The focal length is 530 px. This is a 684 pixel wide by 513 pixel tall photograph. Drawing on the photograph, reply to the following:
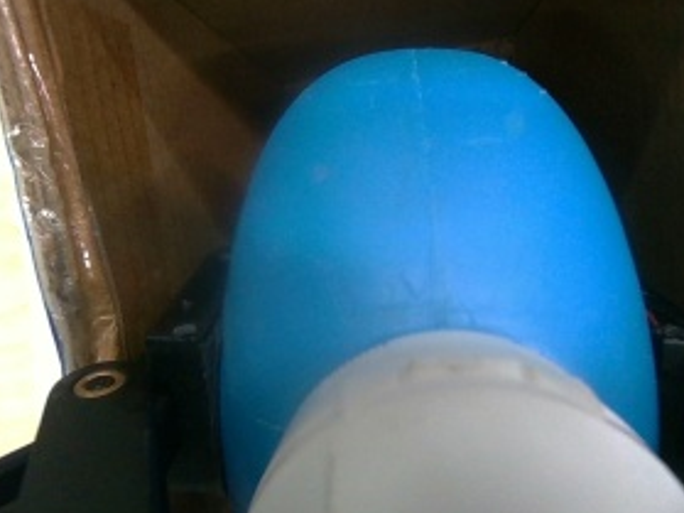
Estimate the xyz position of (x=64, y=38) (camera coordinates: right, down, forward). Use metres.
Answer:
(-0.037, -0.029, 0.070)

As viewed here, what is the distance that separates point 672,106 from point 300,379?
79 millimetres

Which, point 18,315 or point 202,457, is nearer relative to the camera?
point 202,457

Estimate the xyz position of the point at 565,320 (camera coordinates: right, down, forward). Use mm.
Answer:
(31, 9, 72)

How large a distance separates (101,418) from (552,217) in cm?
6.5

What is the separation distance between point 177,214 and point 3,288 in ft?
0.77

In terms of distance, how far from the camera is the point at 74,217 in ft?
0.23

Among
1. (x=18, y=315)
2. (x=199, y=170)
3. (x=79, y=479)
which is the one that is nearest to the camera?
(x=79, y=479)

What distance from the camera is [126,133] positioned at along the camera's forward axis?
0.08 m

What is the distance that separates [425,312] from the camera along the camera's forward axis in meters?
0.07

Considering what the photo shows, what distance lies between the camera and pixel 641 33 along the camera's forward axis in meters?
0.10

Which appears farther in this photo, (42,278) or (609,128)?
(609,128)

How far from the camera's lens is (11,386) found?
277 millimetres

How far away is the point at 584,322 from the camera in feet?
0.24

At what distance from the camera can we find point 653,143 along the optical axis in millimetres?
98

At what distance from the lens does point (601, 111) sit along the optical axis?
0.12m

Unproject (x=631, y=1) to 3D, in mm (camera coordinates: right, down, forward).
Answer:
(57, -51, 102)

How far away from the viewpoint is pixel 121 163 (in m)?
0.08

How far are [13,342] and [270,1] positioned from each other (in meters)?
0.24

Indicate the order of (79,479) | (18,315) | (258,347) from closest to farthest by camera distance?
(79,479), (258,347), (18,315)

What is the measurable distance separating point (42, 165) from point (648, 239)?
101 millimetres

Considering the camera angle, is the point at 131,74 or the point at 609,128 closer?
the point at 131,74

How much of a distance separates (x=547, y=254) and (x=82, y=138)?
6.5cm
